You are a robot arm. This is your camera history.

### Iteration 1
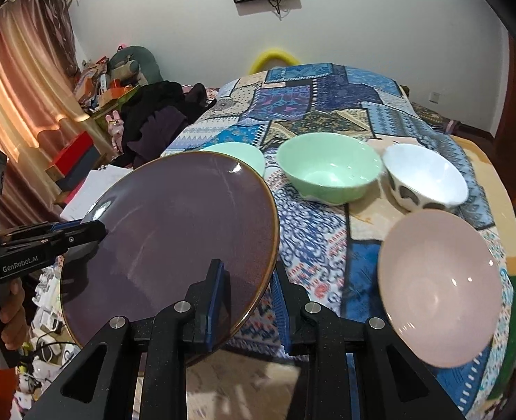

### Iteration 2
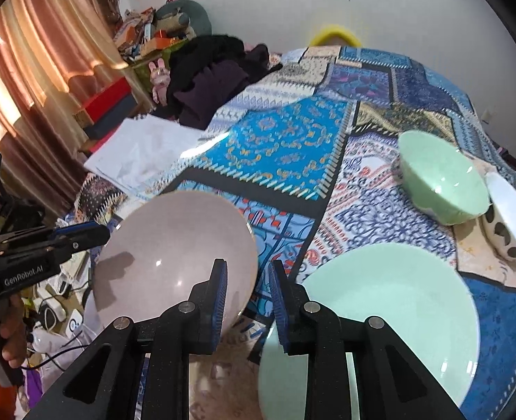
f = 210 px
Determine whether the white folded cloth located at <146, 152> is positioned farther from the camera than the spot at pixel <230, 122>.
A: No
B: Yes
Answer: B
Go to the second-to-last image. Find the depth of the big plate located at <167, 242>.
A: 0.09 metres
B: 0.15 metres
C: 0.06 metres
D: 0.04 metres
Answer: B
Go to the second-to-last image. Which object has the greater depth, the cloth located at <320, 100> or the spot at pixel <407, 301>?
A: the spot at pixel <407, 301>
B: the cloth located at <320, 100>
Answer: B
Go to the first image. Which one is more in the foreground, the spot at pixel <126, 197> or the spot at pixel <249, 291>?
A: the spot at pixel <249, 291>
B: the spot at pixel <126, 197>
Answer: A
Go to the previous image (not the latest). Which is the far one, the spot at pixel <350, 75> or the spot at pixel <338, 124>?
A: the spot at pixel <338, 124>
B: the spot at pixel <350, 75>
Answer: B
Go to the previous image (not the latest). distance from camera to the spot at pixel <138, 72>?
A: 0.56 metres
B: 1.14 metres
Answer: B
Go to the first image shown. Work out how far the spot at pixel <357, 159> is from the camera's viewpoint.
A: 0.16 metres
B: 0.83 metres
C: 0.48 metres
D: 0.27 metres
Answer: D
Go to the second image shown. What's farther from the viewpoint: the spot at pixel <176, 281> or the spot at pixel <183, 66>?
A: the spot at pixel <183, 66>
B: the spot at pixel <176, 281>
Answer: A
